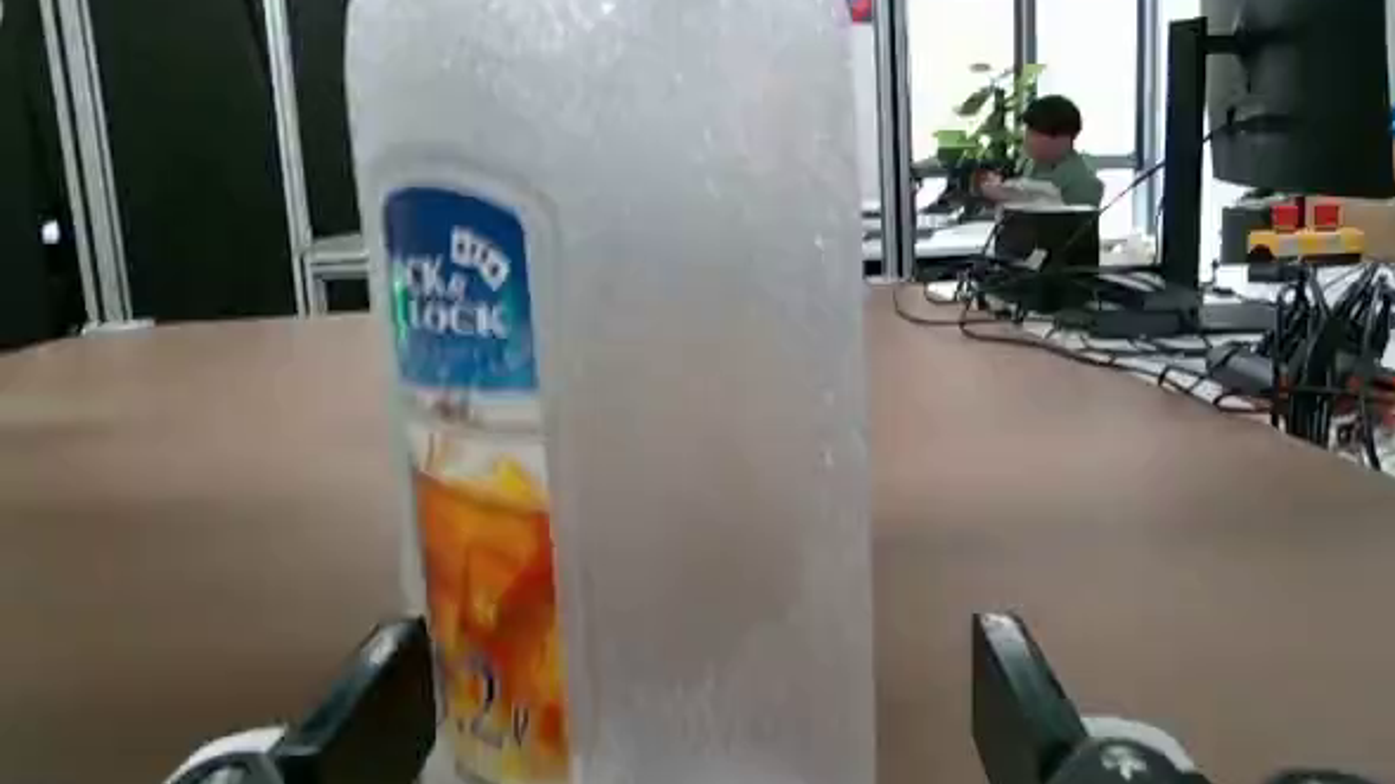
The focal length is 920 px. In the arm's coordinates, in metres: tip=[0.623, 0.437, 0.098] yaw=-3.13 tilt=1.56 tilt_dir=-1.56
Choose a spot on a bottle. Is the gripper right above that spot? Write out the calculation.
Bottle: at (602, 93)
Spot straight below the gripper: below the picture
Offset right in the picture ≈ -0.008 m
Offset up in the picture ≈ -0.031 m, after correcting for the viewing angle (in raw pixels, the point is above the landing spot)
Picture right, in the arm's axes = (cos(yaw), sin(yaw)) = (cos(-3.13), sin(-3.13)) = (-1.000, -0.012)
Picture up, in the arm's axes = (-sin(yaw), cos(yaw)) = (0.012, -1.000)
Move = offset right × picture right + offset up × picture up = -0.008 × (-1.000, -0.012) + (-0.031) × (0.012, -1.000) = (0.008, 0.031) m
New position = tip + move = (0.623, 0.437) + (0.008, 0.031) = (0.631, 0.468) m
Length of the move = √(0.008² + 0.031²) = 0.032 m
Lined up (within 0.02 m)? 0.032 ≥ 0.02, so no
